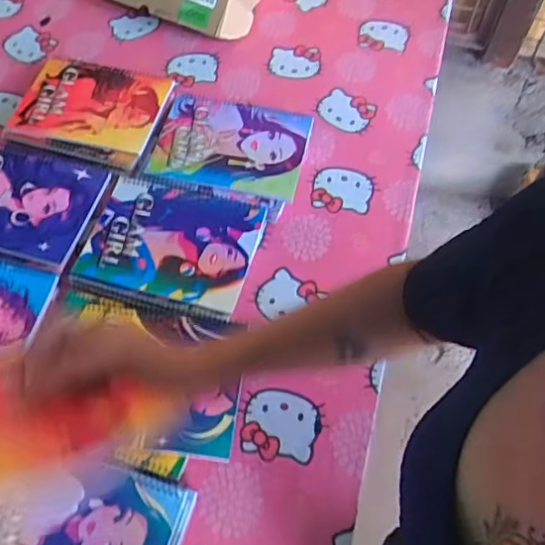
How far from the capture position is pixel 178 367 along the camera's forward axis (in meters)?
0.43

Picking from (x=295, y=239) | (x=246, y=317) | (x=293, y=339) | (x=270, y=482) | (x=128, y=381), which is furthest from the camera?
(x=295, y=239)

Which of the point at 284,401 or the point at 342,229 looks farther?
the point at 342,229

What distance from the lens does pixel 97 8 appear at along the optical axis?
95.8cm

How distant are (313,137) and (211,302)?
31.2 centimetres

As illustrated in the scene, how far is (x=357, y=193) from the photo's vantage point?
0.78 metres

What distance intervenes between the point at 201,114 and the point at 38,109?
23.6 cm

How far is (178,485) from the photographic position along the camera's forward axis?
57.6cm

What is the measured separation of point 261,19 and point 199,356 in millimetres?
699

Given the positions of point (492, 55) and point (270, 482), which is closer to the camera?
point (270, 482)

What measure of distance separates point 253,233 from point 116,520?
34.8 centimetres

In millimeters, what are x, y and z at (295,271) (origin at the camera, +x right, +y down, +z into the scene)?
(29, -2, 719)

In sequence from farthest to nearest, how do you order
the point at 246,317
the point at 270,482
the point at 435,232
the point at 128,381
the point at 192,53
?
the point at 435,232
the point at 192,53
the point at 246,317
the point at 270,482
the point at 128,381

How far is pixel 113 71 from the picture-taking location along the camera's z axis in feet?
2.81

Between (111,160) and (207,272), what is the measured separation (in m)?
0.23

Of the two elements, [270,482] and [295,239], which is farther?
[295,239]

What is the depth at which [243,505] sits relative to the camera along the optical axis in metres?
0.58

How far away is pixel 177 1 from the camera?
912mm

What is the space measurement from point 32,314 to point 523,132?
4.892 ft

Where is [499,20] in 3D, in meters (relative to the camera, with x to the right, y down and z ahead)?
(0.579, -0.643, 1.478)

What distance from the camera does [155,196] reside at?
2.404ft

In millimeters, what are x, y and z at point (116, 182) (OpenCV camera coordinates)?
(-206, -118, 754)

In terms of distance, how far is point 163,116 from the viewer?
32.22 inches
